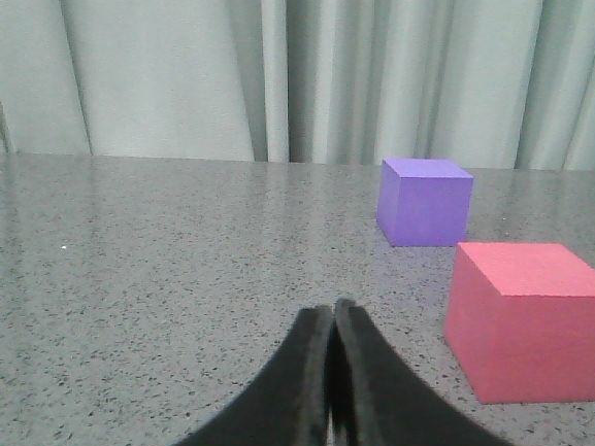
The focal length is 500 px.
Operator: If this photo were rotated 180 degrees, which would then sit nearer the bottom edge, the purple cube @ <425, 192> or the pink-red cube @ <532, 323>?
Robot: the purple cube
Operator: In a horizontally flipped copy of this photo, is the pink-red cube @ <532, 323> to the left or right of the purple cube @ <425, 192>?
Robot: left
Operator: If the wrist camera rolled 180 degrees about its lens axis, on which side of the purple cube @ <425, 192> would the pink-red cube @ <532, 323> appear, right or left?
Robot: left
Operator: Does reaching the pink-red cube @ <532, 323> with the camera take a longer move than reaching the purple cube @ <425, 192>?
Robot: no
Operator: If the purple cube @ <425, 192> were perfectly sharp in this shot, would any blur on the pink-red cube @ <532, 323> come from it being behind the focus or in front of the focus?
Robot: in front of the focus
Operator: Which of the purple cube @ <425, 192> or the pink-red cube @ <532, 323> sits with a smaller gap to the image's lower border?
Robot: the pink-red cube
